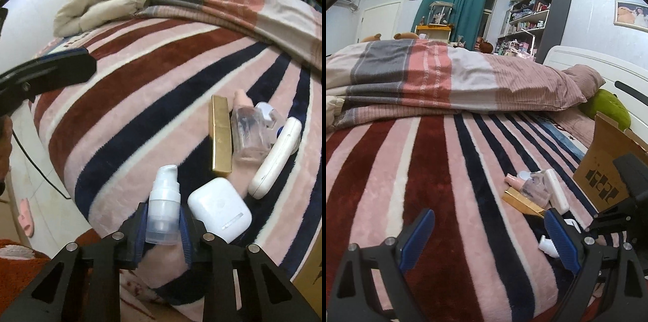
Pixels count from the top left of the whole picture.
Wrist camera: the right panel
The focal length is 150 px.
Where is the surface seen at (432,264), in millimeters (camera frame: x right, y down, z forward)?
(-60, 112, 131)

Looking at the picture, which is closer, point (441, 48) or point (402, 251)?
point (402, 251)

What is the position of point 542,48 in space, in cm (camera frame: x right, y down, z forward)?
(57.5, -119.2, 120.1)

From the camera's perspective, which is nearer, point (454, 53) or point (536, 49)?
point (454, 53)

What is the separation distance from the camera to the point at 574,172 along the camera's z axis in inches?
13.94

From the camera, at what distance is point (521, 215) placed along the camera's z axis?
217mm

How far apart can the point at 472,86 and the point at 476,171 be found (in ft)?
1.047

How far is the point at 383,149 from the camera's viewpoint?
0.264 meters

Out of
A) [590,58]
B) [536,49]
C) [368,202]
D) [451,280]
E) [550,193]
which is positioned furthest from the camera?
[536,49]

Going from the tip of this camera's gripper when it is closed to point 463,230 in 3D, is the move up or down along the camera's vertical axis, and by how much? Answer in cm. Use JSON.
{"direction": "down", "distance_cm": 4.7}

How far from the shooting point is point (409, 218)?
169 mm

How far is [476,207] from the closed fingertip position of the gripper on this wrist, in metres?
0.090

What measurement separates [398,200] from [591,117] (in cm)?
91.3

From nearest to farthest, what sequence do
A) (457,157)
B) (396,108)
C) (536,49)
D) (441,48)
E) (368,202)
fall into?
(368,202), (457,157), (396,108), (441,48), (536,49)

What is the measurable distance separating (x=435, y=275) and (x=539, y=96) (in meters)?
0.638

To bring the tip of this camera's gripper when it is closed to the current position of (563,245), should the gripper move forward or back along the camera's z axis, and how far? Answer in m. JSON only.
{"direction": "back", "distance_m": 0.053}

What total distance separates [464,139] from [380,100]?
0.942 feet

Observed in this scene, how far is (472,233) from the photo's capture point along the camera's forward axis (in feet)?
0.575

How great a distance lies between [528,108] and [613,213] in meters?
0.497

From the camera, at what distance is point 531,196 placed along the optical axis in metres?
0.236

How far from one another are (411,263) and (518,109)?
22.38 inches

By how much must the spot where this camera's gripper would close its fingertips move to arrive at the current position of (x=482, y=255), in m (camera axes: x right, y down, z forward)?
(-0.007, 0.070, 0.025)

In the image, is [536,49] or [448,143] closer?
[448,143]

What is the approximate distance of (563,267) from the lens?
0.497ft

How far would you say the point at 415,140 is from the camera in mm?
315

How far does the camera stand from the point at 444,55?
1.539ft

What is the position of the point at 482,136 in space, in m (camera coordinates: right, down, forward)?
(-0.012, -0.064, 0.401)
